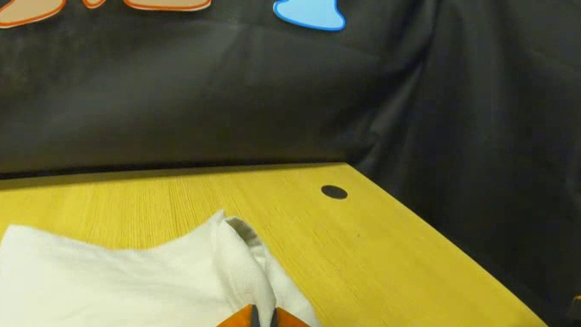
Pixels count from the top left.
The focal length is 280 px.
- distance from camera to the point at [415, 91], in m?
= 0.668
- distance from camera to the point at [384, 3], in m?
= 0.488
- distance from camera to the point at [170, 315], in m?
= 0.182
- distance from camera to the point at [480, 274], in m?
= 0.341
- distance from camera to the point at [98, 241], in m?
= 0.274
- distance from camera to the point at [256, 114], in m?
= 0.483
